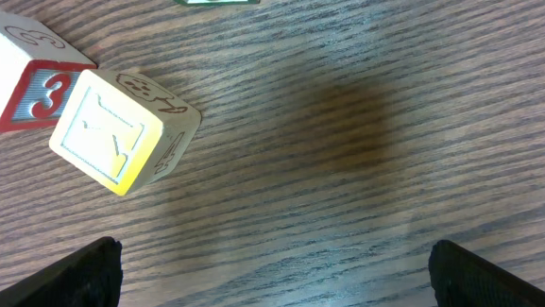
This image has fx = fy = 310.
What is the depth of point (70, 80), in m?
0.112
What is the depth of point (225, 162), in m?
0.123
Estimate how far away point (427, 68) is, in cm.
10.8
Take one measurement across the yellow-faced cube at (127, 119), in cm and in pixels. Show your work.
Real span ≈ 4.0 cm
Edge pixels: (91, 176), (153, 81)
Span in the image = √((153 - 91)² + (176 - 81)²) = 113 px
